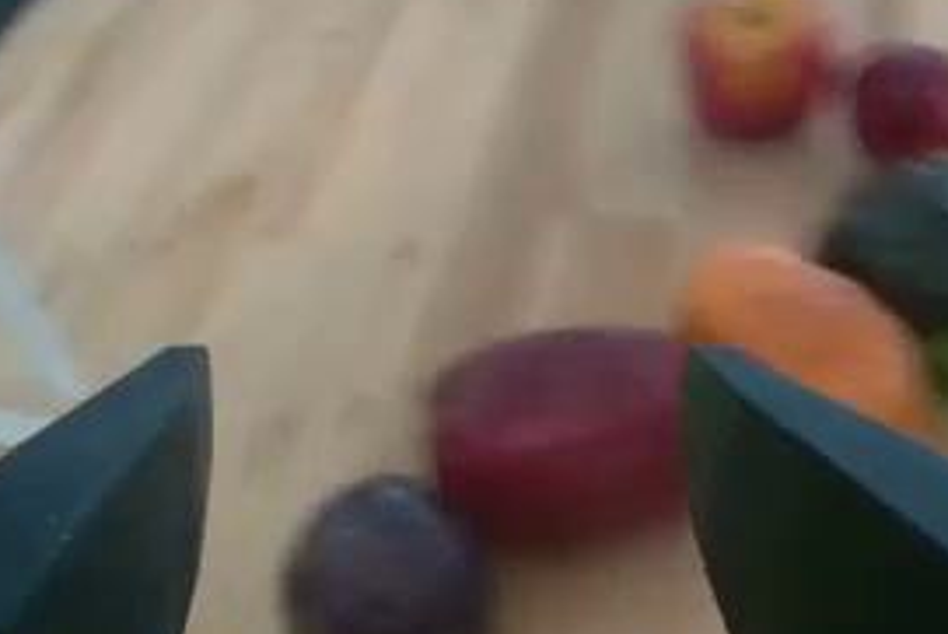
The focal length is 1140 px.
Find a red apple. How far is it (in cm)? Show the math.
Pixel: (760, 47)
Opposite edges: (690, 57), (830, 57)
Size in the image = 830 - 690 = 140 px
Real size ≈ 5.3 cm
Distance from the camera = focal length × real size / size in the image = 1140 × 5.3 / 140 = 43.2 cm
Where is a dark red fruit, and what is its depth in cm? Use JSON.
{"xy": [918, 89], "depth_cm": 41.5}
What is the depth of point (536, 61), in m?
0.543
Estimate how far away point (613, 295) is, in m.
0.427
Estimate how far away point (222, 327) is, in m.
0.461
